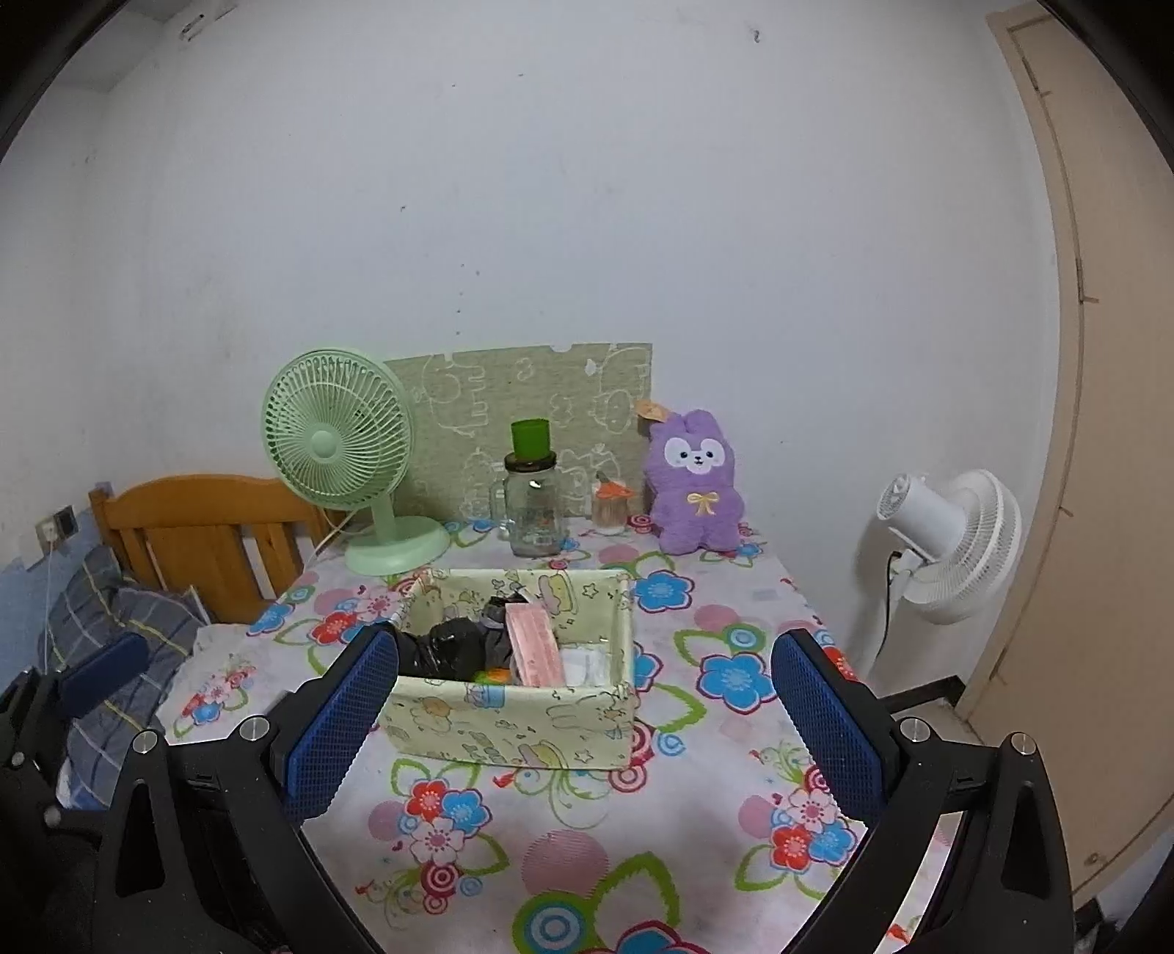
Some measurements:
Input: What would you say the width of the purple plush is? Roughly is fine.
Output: around 12cm
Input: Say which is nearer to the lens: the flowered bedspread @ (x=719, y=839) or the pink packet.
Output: the flowered bedspread
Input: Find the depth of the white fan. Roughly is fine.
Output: around 55cm
